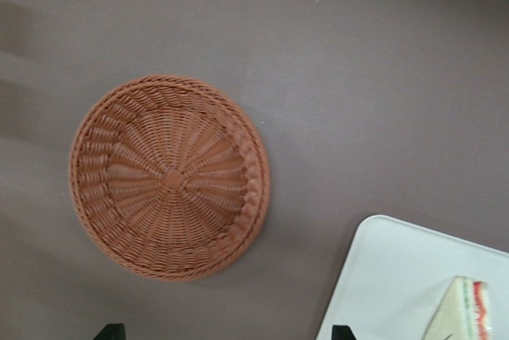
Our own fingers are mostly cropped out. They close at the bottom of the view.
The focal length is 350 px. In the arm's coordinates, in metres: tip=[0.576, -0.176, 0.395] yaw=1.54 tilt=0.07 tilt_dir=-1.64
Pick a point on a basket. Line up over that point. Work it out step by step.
Basket: at (170, 180)
Where the gripper would land: (263, 215)
Offset right in the image ≈ -0.146 m
Offset up in the image ≈ 0.046 m
Image right, in the arm's axes = (cos(yaw), sin(yaw)) = (cos(1.54), sin(1.54)) = (0.031, 1.000)
Image up, in the arm's axes = (-sin(yaw), cos(yaw)) = (-1.000, 0.031)
Move = offset right × image right + offset up × image up = -0.146 × (0.031, 1.000) + 0.046 × (-1.000, 0.031) = (-0.051, -0.145) m
New position = tip + move = (0.576, -0.176) + (-0.051, -0.145) = (0.525, -0.321) m
Length of the move = √((-0.051)² + (-0.145)²) = 0.154 m
Lined up before the move (within 0.02 m)? 0.154 ≥ 0.02, so no
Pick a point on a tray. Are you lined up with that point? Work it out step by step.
Tray: at (390, 267)
Where the gripper would land: (263, 215)
Offset right in the image ≈ 0.198 m
Offset up in the image ≈ -0.093 m
Image right, in the arm's axes = (cos(yaw), sin(yaw)) = (cos(1.54), sin(1.54)) = (0.031, 1.000)
Image up, in the arm's axes = (-sin(yaw), cos(yaw)) = (-1.000, 0.031)
Move = offset right × image right + offset up × image up = 0.198 × (0.031, 1.000) + (-0.093) × (-1.000, 0.031) = (0.099, 0.195) m
New position = tip + move = (0.576, -0.176) + (0.099, 0.195) = (0.675, 0.019) m
Length of the move = √(0.099² + 0.195²) = 0.219 m
Lined up (within 0.02 m)? 0.219 ≥ 0.02, so no
